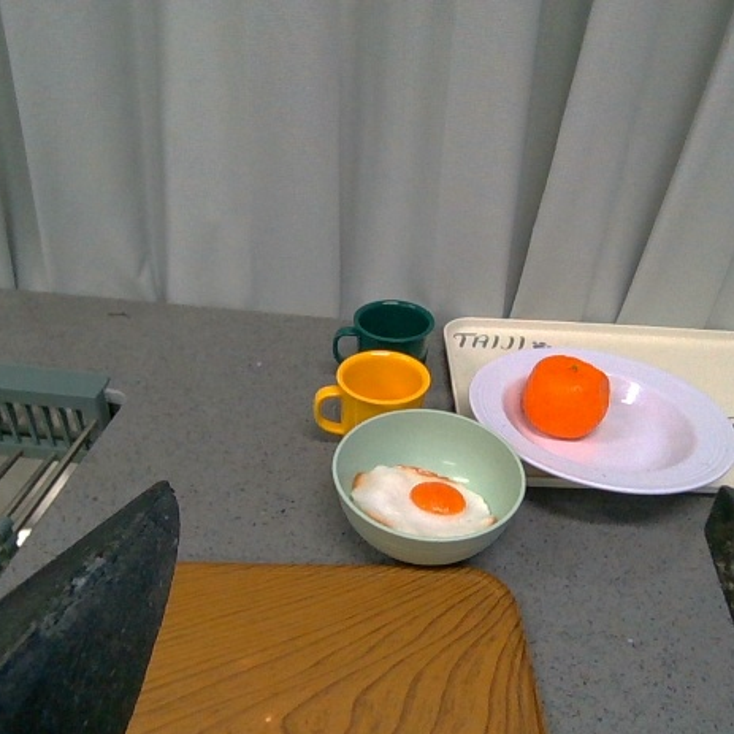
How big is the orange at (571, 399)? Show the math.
True span ≈ 7.0 cm
Edges: (527, 385), (605, 411)
Span in pixels = √((605 - 527)² + (411 - 385)²) = 82 px
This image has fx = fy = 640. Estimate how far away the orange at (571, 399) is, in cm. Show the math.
Depth = focal length · true span / span in pixels = 640 · 7.0 / 82 = 54.6 cm
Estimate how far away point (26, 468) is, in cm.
59.5
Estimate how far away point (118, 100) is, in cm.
63.4
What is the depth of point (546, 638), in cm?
39.6
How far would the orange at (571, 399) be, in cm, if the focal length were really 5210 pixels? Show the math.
Depth = focal length · true span / span in pixels = 5210 · 7.0 / 82 = 444.8 cm
